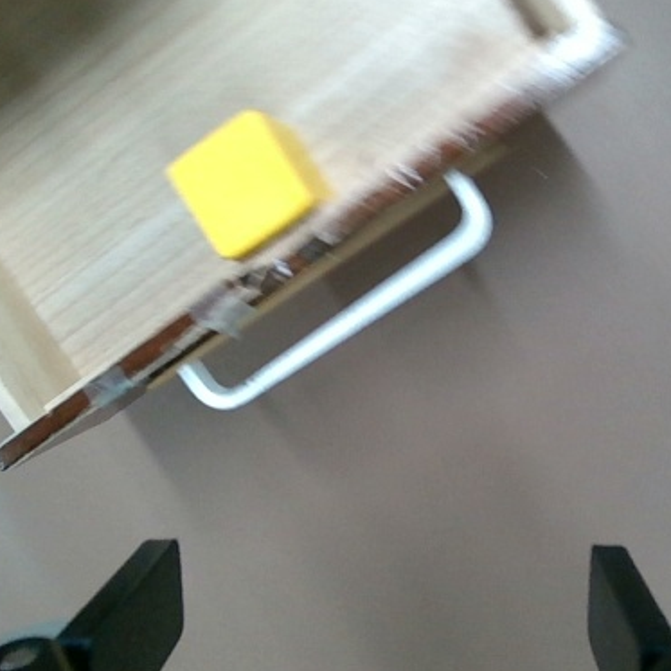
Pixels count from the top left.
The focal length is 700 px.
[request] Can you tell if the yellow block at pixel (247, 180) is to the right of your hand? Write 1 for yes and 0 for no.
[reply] 0
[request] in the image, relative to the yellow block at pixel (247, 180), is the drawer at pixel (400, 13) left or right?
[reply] right
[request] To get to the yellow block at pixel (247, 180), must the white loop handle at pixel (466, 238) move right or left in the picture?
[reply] left
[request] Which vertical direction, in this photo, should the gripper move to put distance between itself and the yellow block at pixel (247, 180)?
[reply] down
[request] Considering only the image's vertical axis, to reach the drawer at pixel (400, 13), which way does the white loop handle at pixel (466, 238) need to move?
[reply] up
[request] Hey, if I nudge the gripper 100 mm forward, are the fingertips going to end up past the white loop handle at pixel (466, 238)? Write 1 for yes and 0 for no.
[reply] 0
